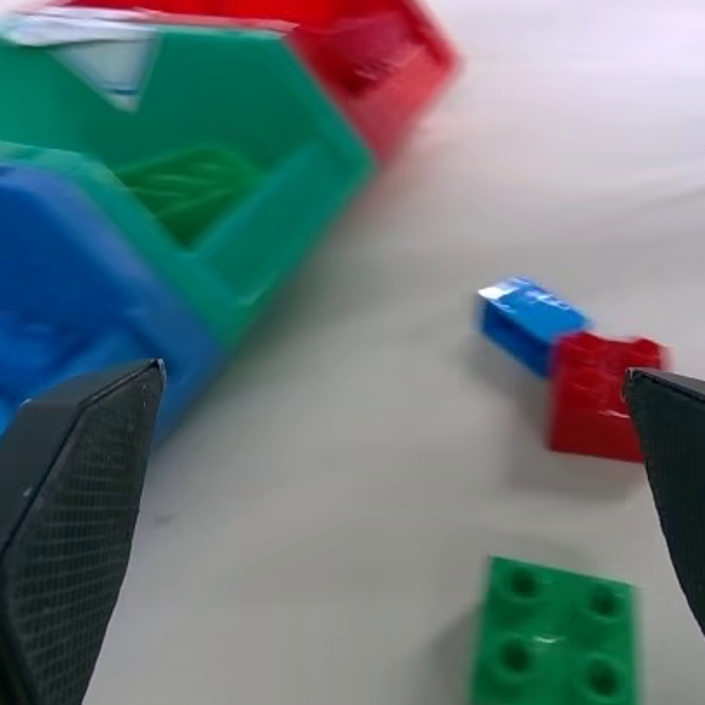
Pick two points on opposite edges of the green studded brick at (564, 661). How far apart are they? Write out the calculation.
Real size: about 3.1 cm
Endpoints: (475, 648), (638, 673)
Size in pixels = sqrt((638 - 475)^2 + (673 - 648)^2) = 165 px
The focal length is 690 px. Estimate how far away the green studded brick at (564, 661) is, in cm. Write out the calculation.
Distance = focal length * real size / size in pixels = 690 * 3.1 / 165 = 13.0 cm
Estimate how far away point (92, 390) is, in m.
0.08
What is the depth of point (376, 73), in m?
0.31
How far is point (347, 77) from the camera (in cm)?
29.5
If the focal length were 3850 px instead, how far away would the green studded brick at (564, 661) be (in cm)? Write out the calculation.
Distance = focal length * real size / size in pixels = 3850 * 3.1 / 165 = 72.3 cm
